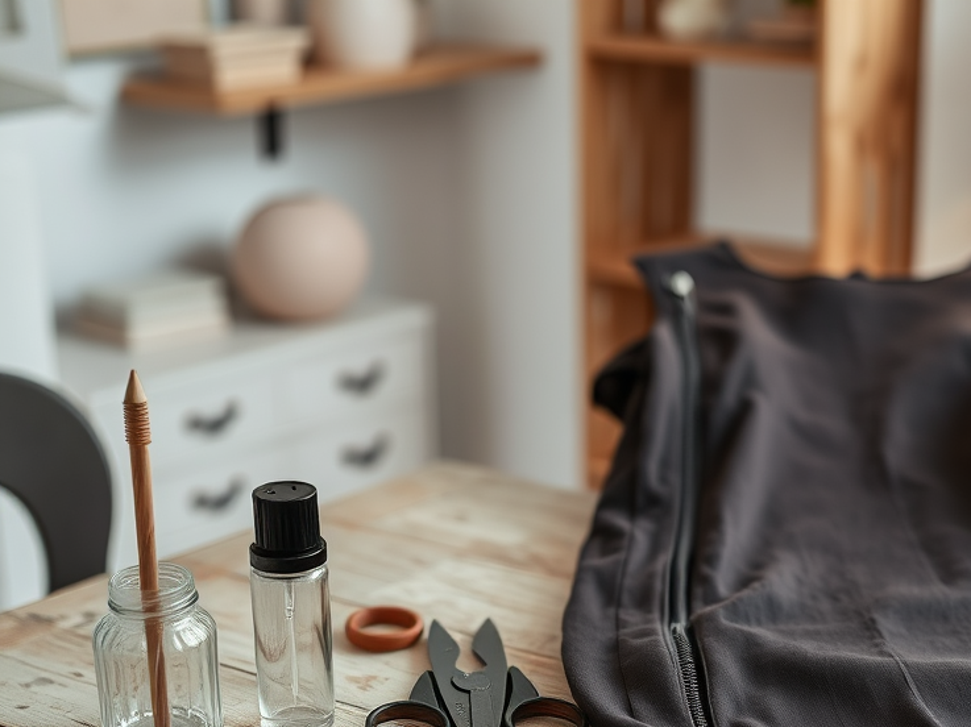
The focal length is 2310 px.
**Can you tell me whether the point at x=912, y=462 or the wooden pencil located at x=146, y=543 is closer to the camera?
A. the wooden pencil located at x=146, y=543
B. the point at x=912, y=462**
A. the wooden pencil located at x=146, y=543

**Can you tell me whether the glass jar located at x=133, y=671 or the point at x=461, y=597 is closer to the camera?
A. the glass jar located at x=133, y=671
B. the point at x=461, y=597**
A. the glass jar located at x=133, y=671

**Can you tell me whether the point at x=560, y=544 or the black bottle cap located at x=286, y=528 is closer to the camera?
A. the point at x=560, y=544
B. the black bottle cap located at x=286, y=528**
B. the black bottle cap located at x=286, y=528

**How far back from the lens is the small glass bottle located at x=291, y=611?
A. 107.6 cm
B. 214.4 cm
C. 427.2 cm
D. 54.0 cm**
A. 107.6 cm

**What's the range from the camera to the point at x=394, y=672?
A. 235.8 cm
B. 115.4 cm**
B. 115.4 cm

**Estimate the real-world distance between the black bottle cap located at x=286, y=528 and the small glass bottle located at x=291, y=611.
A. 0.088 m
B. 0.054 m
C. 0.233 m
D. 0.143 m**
B. 0.054 m

